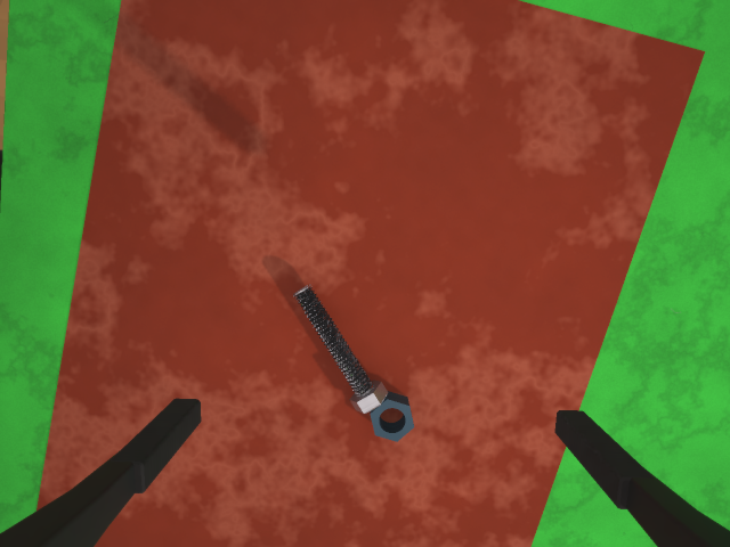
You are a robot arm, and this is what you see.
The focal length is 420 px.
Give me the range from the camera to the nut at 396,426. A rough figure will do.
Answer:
Approximately 20 centimetres.
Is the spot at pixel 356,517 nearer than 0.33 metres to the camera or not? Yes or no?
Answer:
Yes.
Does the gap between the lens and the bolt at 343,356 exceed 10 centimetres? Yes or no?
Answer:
Yes.
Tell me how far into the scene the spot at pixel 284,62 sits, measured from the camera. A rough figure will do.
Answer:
Roughly 19 centimetres.
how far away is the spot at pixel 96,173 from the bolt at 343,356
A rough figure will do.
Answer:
Straight line: 14 centimetres.
